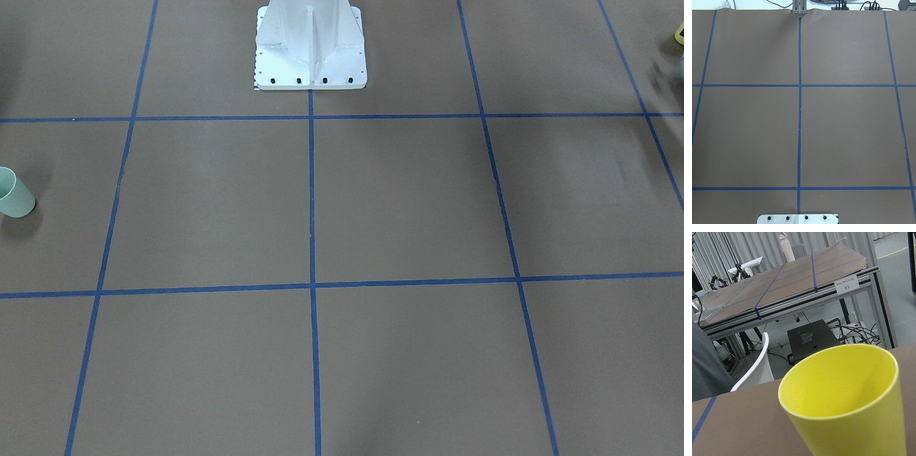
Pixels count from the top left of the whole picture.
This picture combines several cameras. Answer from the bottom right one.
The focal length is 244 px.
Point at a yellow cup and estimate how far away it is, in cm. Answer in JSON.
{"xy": [846, 398], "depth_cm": 19.6}
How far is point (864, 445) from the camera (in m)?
0.137
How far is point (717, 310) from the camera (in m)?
1.192
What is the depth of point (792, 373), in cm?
18.8
